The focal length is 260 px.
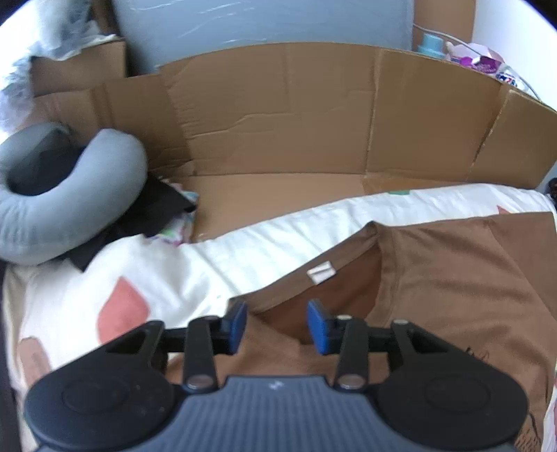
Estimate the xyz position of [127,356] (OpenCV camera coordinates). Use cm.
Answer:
(-4.6, 3.5, 6.3)

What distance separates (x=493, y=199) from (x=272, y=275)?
1.288 ft

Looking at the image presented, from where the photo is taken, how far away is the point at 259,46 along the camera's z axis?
0.254 metres

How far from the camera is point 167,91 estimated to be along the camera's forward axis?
29.7cm

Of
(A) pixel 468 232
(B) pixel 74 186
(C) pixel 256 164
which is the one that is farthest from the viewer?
(C) pixel 256 164

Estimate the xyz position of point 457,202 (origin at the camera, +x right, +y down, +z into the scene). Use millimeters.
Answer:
(281, -66, 326)

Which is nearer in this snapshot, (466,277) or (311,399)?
(311,399)

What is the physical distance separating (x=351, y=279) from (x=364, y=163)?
0.221m

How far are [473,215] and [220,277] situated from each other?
1.220ft

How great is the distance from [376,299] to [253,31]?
14.47 inches

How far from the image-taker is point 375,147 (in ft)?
1.190

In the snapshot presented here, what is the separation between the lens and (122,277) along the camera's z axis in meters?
0.234

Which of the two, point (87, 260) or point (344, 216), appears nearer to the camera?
point (87, 260)

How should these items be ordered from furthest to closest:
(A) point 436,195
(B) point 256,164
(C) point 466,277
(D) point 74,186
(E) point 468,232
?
(B) point 256,164 > (A) point 436,195 > (E) point 468,232 > (C) point 466,277 > (D) point 74,186

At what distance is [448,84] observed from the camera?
24.6cm

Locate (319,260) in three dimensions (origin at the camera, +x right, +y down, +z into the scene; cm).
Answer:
(4.5, 1.8, 28.0)

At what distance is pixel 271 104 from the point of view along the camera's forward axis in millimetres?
324

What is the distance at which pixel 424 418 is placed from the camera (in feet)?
0.134

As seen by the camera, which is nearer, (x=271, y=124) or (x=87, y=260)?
(x=87, y=260)

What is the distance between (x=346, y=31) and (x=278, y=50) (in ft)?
0.335

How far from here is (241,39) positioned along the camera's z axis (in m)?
0.261

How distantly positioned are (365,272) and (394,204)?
0.130 meters

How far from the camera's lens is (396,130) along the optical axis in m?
0.330
